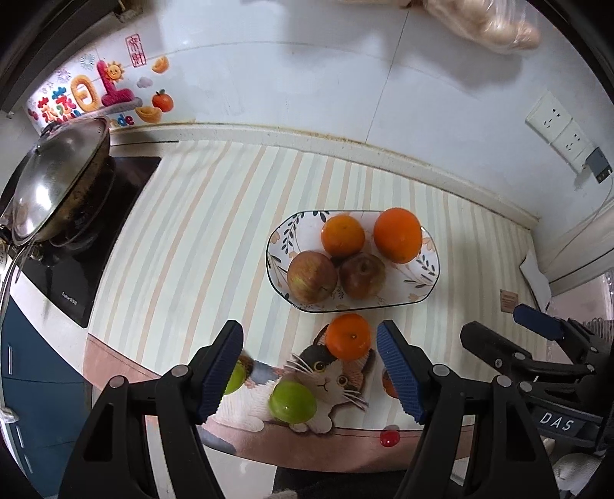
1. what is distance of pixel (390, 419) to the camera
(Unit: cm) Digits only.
28.0
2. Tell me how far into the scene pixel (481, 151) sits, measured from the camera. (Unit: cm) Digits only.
33.5
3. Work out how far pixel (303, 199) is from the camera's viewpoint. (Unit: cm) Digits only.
40.8
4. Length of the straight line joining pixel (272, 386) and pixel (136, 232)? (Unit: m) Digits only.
0.365
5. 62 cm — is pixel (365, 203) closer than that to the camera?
Yes
